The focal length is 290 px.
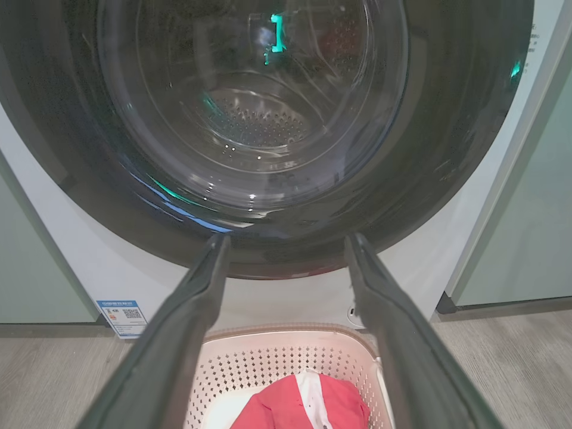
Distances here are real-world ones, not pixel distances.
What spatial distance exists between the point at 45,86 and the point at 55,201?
0.520ft

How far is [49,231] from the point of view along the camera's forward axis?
1.341 feet

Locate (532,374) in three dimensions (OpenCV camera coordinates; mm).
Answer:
(455, 297, 517)

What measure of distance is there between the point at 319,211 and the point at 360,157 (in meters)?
0.081

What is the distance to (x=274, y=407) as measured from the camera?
422mm

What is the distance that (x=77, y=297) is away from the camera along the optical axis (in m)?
0.503

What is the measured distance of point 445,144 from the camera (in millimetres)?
294

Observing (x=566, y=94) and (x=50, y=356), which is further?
(x=50, y=356)

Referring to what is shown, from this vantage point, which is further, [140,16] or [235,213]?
[235,213]

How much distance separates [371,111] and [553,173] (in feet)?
0.906

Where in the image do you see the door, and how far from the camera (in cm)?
(250, 119), 35.2 cm

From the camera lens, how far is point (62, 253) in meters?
0.439

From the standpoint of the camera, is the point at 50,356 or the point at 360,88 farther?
the point at 50,356

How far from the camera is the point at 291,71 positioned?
1.038 ft

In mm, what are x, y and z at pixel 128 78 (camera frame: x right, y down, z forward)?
(-166, -144, 308)

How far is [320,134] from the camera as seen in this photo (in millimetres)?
356

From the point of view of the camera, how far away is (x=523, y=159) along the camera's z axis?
36.1 centimetres

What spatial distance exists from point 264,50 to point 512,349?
0.691m
